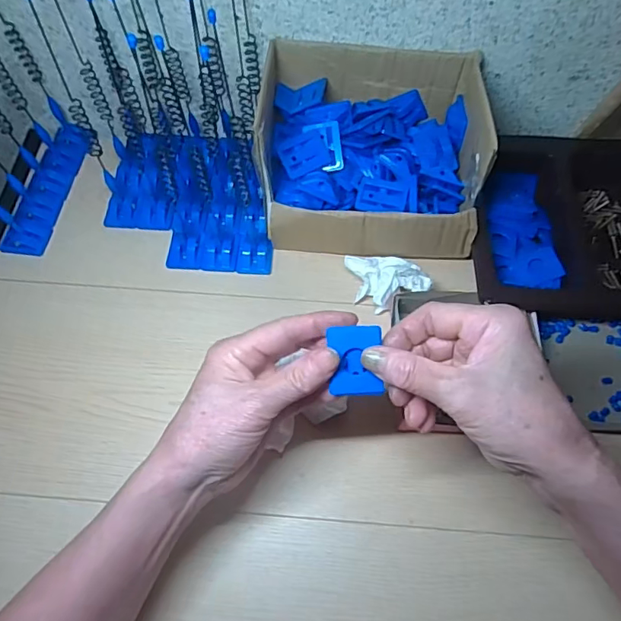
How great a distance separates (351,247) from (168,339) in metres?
0.19

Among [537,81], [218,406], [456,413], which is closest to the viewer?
[456,413]

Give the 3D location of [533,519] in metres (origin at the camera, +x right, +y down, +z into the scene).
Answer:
(0.175, 0.165, 0.399)

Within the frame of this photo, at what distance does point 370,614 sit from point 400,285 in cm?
26.8

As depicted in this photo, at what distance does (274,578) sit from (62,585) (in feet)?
0.50

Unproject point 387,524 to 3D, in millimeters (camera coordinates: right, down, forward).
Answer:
(61, 168, 397)

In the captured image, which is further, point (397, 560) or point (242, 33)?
point (242, 33)

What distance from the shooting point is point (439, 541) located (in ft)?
1.30

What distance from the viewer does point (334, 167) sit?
0.49m

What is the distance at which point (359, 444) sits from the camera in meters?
0.42

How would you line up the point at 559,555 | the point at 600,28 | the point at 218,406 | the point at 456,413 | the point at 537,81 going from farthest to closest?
1. the point at 537,81
2. the point at 600,28
3. the point at 559,555
4. the point at 218,406
5. the point at 456,413

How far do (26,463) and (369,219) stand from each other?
1.159 feet

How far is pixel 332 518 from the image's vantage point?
0.40 m

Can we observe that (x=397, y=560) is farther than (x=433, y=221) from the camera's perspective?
No

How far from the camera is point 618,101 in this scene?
0.47m

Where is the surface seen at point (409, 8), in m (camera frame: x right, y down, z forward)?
(0.085, -0.260, 0.436)

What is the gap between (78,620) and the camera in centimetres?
28.5

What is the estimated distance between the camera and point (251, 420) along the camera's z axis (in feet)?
1.01

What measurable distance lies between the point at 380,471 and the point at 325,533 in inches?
2.56

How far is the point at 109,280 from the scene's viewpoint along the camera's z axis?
495mm

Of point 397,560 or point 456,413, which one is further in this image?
point 397,560

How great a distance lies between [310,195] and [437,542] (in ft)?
1.04

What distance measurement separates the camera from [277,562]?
38.5 centimetres
